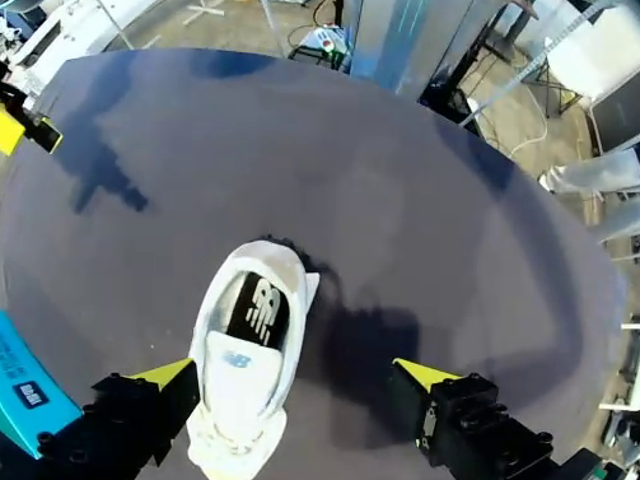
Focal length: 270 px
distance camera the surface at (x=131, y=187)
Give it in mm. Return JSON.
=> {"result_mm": 303}
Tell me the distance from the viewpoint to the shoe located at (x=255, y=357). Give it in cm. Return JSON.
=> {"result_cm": 19.5}
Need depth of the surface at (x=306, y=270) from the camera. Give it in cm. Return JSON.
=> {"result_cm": 29.5}
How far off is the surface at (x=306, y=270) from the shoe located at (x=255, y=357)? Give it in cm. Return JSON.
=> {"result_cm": 12.1}
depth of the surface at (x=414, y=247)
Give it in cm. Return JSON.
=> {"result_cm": 30.7}
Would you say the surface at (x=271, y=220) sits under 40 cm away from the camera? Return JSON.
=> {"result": true}
